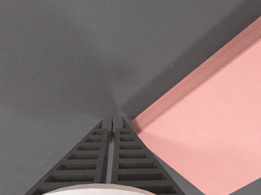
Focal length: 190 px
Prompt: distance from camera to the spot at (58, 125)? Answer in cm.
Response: roughly 14.1 centimeters

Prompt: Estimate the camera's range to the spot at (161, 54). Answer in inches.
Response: roughly 4.7 inches

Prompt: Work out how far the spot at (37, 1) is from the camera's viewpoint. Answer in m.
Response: roughly 0.103 meters

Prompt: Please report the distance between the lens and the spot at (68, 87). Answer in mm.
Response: roughly 127 millimeters

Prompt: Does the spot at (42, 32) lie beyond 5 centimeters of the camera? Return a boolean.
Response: true

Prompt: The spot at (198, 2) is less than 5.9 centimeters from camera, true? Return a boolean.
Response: false

